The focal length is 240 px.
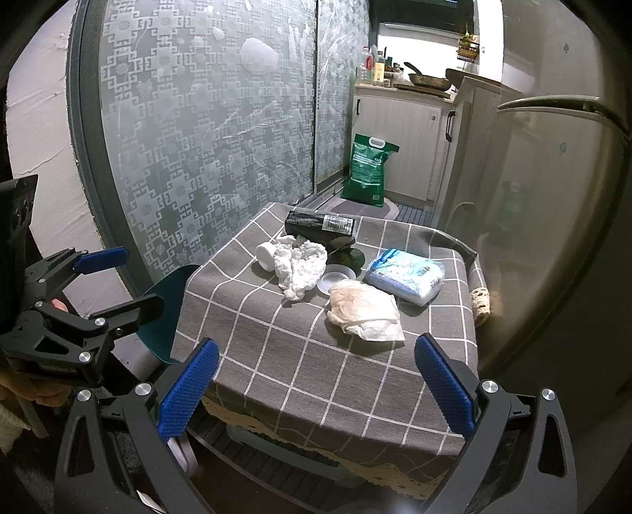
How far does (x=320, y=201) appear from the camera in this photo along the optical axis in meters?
1.31

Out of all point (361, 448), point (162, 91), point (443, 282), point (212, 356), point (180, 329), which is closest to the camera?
point (212, 356)

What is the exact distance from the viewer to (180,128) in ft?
1.51

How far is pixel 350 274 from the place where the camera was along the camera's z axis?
0.25 m

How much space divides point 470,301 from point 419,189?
1.33 m

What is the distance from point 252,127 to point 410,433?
0.84 metres

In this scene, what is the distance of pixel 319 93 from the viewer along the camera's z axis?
35.51 inches

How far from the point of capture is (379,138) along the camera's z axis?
4.214 ft

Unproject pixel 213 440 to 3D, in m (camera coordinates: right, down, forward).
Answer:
(-0.248, 0.425, 0.443)

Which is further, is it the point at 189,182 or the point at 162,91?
the point at 189,182

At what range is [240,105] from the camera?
594mm

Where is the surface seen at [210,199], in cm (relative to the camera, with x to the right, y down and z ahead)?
(-31.0, -19.7, 65.1)

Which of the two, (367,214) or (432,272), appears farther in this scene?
(367,214)

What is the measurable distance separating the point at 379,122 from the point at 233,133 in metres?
0.98

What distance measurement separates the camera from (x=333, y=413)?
157 mm

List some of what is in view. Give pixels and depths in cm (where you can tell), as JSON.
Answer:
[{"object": "stained crumpled tissue", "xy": [363, 310], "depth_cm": 17.9}, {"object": "grey checked cloth", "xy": [316, 364], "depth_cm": 17.5}, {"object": "clear lid", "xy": [336, 279]}, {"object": "crumpled white tissue", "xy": [300, 263], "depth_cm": 22.5}, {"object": "black packet", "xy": [320, 225], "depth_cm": 24.9}, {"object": "blue tissue pack", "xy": [407, 275], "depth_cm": 22.6}]

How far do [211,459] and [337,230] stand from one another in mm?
590

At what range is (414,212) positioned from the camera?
1388mm
